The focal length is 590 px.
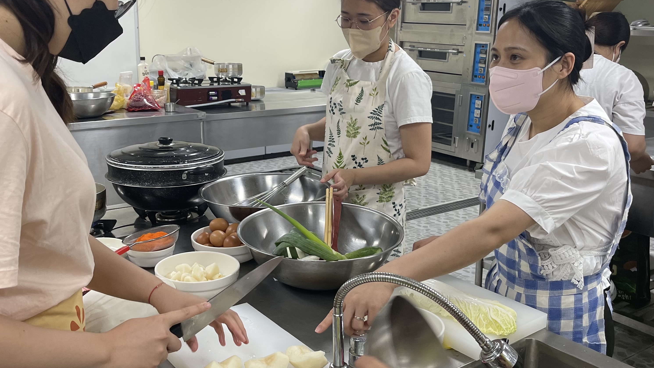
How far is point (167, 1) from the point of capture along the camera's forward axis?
6341mm

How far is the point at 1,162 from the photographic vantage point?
64 centimetres

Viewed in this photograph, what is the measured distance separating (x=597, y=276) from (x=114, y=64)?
5591mm

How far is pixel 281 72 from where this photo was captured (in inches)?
292

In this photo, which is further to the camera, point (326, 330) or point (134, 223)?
point (134, 223)

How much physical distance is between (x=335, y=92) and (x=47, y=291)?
179 cm

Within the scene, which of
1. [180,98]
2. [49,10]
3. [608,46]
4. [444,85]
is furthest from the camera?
[444,85]

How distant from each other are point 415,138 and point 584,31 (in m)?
0.69

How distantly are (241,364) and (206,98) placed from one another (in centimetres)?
396

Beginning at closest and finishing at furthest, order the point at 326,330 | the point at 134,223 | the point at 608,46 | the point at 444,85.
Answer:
the point at 326,330
the point at 134,223
the point at 608,46
the point at 444,85

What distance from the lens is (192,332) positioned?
3.59 feet

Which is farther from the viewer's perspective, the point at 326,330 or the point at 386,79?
the point at 386,79

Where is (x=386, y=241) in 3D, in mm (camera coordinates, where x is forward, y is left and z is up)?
(1735, -174, -170)

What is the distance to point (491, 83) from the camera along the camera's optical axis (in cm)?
178

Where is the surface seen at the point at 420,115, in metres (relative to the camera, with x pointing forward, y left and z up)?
(2.15, -0.34, 0.25)

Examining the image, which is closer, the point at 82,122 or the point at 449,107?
the point at 82,122

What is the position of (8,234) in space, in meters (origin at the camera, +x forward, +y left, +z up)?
(0.66, 0.36, -0.06)

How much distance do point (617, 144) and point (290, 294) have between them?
90cm

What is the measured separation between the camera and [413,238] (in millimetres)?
4222

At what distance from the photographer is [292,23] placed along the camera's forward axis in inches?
289

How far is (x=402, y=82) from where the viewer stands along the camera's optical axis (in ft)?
7.14

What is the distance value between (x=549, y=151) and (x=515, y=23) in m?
0.40

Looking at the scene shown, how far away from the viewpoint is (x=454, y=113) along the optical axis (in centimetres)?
659
